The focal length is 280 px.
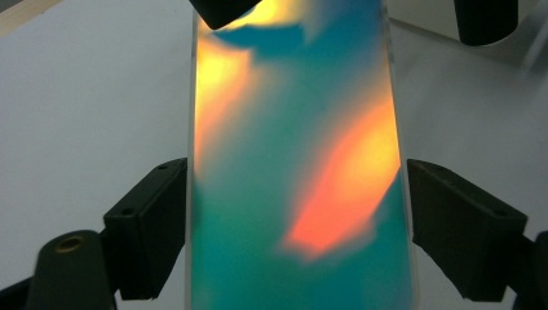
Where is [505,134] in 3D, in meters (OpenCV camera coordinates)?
(0.157, -0.014, 0.189)

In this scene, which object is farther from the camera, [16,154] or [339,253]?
[16,154]

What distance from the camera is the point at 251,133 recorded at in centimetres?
8.1

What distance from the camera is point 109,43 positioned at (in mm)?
270

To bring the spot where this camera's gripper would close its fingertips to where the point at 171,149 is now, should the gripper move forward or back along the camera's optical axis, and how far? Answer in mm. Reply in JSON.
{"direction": "forward", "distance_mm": 90}

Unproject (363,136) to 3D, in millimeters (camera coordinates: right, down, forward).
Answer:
(26, -6, 82)

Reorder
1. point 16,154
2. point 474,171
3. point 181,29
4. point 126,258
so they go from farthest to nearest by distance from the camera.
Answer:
point 181,29 → point 16,154 → point 474,171 → point 126,258

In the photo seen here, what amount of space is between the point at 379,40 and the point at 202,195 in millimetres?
72

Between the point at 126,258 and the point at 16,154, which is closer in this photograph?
the point at 126,258

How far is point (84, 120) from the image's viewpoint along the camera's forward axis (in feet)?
0.731

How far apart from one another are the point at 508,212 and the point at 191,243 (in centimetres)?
7.9

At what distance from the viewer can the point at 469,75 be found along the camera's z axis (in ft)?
0.709

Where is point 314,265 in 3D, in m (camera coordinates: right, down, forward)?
(0.011, 0.031, 0.079)

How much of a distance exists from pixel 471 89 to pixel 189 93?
0.719 ft

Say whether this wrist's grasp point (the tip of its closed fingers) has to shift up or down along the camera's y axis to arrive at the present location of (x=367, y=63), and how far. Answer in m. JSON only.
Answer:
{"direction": "up", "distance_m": 0.035}

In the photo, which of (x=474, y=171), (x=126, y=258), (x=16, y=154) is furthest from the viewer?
(x=16, y=154)

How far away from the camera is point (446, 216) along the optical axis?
0.249ft

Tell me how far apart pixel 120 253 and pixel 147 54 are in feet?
0.781

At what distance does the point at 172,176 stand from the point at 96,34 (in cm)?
27.8

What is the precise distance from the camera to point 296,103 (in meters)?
0.082

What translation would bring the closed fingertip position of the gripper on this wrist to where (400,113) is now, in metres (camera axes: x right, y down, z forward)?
(0.082, -0.038, 0.091)

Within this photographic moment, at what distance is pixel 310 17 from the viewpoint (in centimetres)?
8.7

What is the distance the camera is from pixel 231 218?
0.079 meters

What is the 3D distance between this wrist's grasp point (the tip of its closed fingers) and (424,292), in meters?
0.103

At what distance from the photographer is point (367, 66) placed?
0.280 ft

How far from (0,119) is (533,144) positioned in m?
0.397
